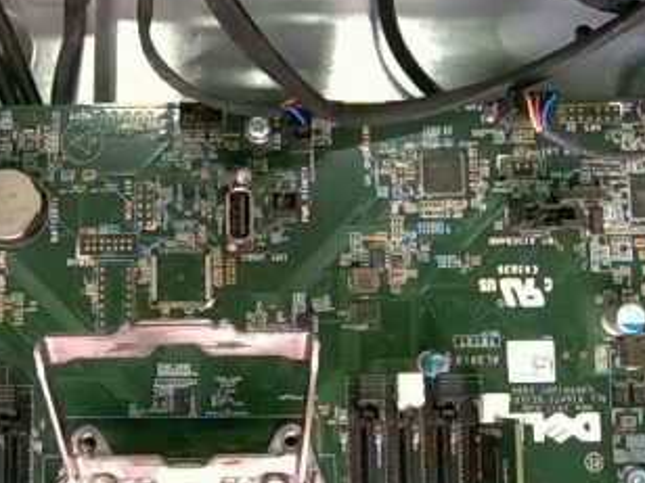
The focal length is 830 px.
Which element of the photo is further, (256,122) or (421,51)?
(421,51)

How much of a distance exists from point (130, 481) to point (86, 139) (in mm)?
97

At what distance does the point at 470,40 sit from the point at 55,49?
0.419 ft

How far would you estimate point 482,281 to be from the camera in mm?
240

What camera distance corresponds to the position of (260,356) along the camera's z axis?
22.5 centimetres

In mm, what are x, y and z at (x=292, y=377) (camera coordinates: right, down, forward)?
(-9, 38, 228)

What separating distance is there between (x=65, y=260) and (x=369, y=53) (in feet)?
0.365

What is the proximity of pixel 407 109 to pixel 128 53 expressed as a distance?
0.285ft

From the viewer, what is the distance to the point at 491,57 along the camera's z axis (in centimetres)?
26.4

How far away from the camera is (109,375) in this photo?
0.731 feet

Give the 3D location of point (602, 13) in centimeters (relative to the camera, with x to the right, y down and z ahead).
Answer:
(8.4, -6.9, 26.9)

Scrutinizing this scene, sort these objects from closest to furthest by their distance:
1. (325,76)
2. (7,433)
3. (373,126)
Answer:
1. (7,433)
2. (373,126)
3. (325,76)

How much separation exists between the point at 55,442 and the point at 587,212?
16.2cm

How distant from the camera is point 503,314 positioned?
9.40 inches

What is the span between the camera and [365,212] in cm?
23.9

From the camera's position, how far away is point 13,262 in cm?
22.5

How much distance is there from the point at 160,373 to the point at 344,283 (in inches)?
2.25

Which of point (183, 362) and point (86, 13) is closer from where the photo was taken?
point (183, 362)

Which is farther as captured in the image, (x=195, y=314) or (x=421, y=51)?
(x=421, y=51)

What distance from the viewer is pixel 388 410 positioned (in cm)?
22.5

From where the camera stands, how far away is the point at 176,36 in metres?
0.254

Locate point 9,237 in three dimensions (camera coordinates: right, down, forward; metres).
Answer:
(-0.086, -0.001, 0.220)

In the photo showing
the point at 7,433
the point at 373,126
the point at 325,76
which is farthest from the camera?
the point at 325,76
